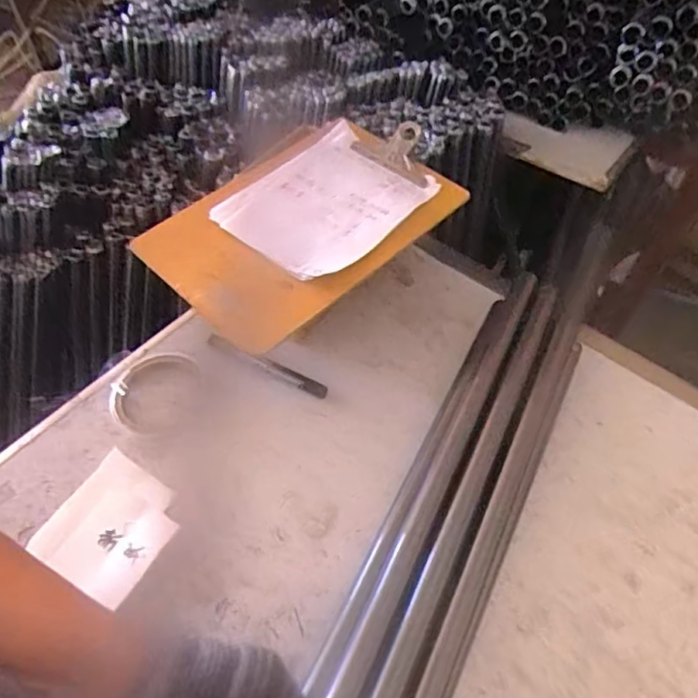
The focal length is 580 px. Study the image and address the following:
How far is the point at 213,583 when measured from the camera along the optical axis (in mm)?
479

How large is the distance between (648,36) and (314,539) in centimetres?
68.3

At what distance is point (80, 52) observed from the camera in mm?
987

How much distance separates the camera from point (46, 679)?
0.334 metres

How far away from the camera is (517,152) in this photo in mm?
835

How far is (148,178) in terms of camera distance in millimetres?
881

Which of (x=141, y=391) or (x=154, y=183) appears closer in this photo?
(x=141, y=391)

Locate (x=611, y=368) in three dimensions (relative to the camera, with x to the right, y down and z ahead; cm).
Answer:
(27.3, 2.1, 59.7)

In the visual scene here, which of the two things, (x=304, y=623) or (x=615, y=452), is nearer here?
(x=304, y=623)

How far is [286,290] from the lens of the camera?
507 mm

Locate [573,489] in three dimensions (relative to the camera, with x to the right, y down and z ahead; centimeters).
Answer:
(20.7, 13.0, 52.6)

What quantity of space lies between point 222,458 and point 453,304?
11.68 inches

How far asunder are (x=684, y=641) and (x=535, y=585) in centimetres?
11.9

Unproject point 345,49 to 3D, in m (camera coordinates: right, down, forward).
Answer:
(-0.005, -0.458, 0.890)

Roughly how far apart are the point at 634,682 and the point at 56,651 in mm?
412

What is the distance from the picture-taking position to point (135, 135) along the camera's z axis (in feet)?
2.968

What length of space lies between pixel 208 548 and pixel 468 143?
23.91 inches

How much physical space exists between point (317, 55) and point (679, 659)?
0.894m

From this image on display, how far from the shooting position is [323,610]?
18.42 inches

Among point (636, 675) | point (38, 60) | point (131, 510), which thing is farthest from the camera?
point (38, 60)

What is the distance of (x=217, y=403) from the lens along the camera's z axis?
582mm

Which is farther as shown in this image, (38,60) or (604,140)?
(38,60)

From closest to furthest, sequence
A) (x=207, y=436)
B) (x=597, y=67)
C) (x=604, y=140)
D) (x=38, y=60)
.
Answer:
(x=207, y=436)
(x=597, y=67)
(x=604, y=140)
(x=38, y=60)
